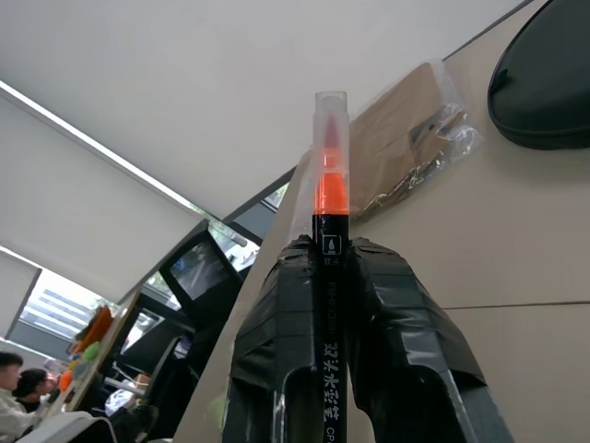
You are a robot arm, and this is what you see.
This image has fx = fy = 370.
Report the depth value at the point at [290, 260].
8 centimeters
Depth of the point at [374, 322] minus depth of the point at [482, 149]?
-27 centimeters
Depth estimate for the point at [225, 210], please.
129 centimeters
